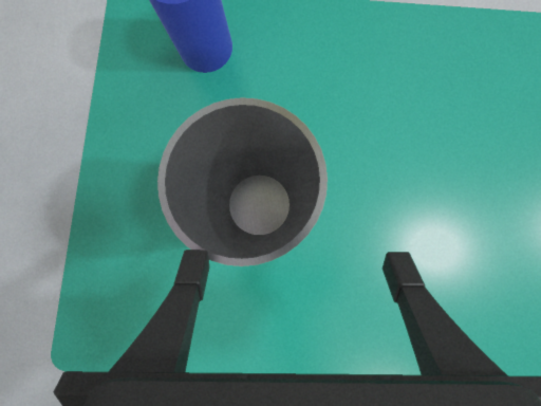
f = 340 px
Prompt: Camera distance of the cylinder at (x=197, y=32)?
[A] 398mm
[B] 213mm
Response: B

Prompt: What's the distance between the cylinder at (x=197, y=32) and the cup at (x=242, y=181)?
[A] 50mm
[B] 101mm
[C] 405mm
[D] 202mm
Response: B

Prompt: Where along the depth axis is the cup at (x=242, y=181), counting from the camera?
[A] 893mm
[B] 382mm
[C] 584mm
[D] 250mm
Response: D

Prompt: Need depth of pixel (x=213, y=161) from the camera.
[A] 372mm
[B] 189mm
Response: B

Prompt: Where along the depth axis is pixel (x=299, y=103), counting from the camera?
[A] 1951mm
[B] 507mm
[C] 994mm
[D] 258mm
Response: D

